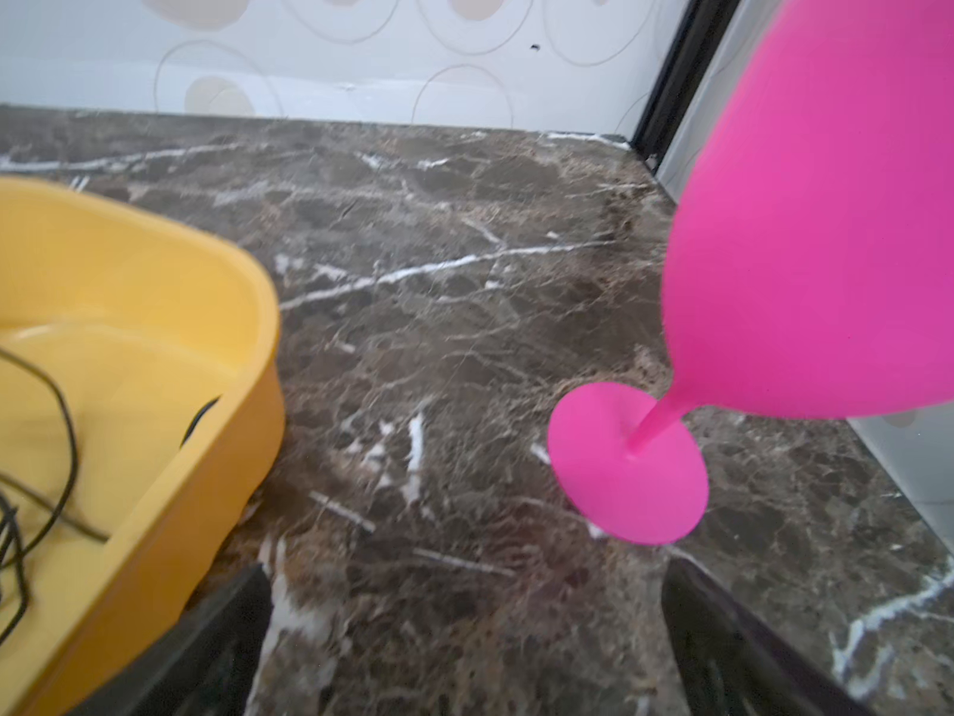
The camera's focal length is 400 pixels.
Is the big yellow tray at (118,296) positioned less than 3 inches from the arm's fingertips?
Nope
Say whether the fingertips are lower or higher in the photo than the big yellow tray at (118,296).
Lower
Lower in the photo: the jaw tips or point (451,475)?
The jaw tips
